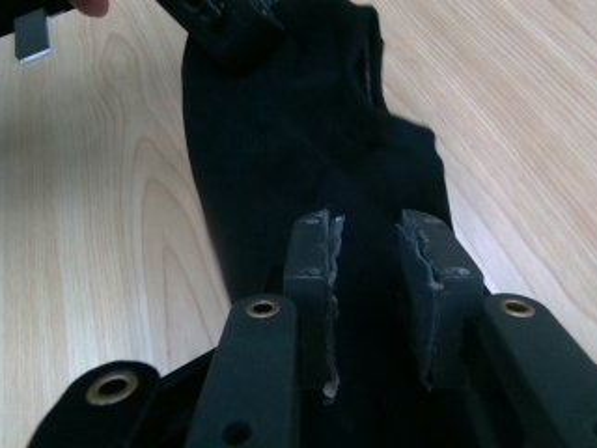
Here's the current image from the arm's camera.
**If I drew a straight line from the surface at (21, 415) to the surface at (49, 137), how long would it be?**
13.9 centimeters

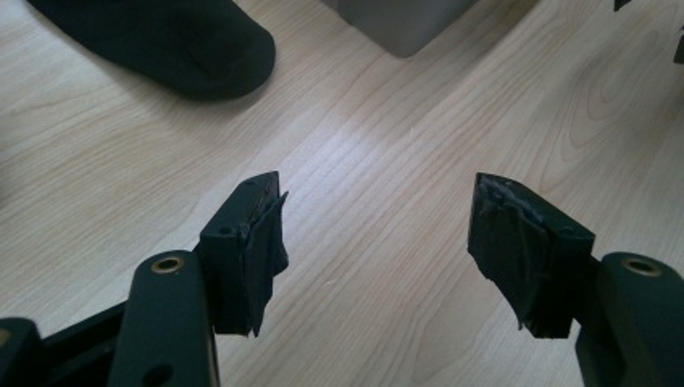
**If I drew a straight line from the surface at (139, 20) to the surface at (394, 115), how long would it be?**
15.1 centimeters

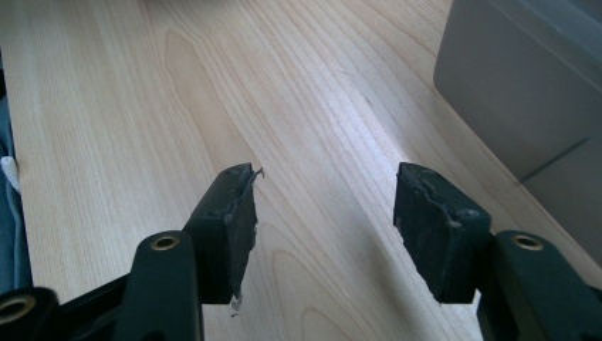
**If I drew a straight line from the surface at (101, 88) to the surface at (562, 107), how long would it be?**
25.0 centimeters

